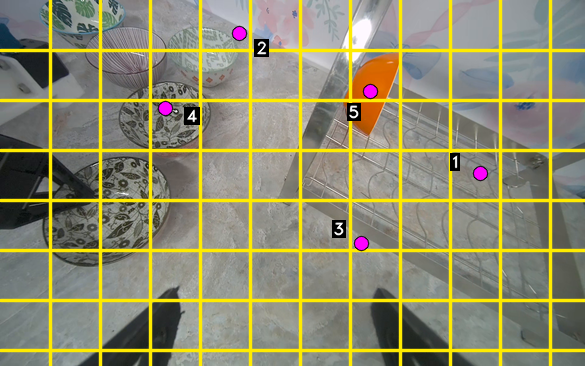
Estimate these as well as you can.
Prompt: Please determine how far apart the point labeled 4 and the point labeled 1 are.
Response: Approximately 60.2 cm

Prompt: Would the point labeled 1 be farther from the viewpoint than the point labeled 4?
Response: Yep

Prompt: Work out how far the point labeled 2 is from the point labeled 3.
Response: Approximately 50.7 cm

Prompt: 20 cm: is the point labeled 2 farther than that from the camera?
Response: Yep

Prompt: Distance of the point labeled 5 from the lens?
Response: Approximately 29.0 cm

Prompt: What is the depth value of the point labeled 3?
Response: Approximately 30.8 cm

